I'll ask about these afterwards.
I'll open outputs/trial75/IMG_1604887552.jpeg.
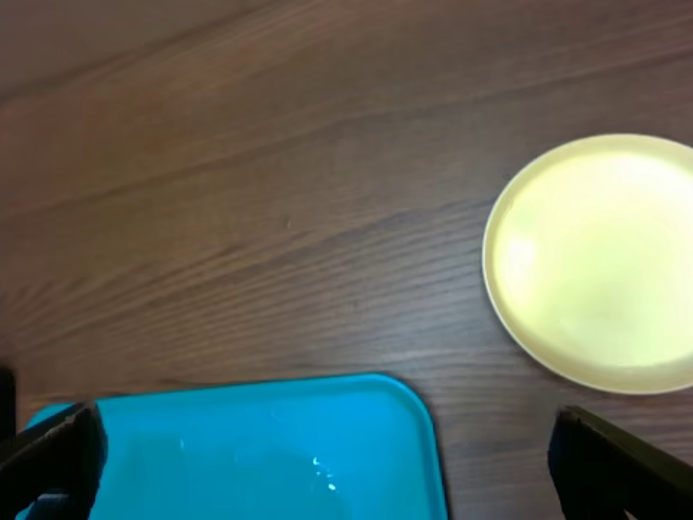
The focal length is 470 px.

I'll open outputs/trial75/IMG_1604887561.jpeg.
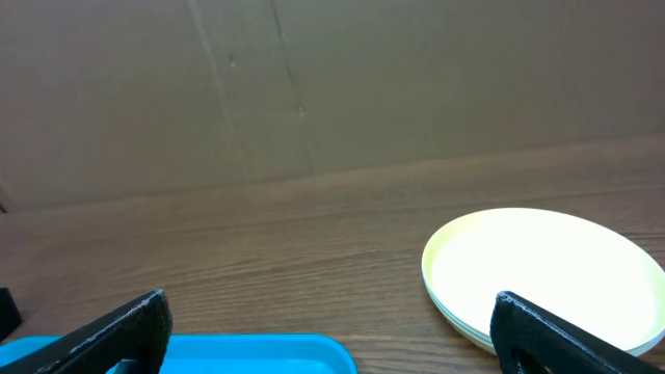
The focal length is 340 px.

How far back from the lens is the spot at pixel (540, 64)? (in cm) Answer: From where the picture was taken, the spot at pixel (540, 64) is about 52 cm away.
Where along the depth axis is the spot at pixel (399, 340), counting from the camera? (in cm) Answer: The depth of the spot at pixel (399, 340) is 29 cm.
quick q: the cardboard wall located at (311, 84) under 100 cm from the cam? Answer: yes
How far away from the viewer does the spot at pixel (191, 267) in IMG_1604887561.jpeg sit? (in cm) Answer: The distance from the camera to the spot at pixel (191, 267) in IMG_1604887561.jpeg is 46 cm.
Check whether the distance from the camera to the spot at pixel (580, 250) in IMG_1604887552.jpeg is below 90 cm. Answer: yes
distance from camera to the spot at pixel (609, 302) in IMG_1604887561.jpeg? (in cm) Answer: Measured from the camera, the spot at pixel (609, 302) in IMG_1604887561.jpeg is 27 cm away.
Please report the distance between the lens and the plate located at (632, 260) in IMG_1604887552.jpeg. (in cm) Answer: The image puts the plate located at (632, 260) in IMG_1604887552.jpeg at a depth of 36 cm.
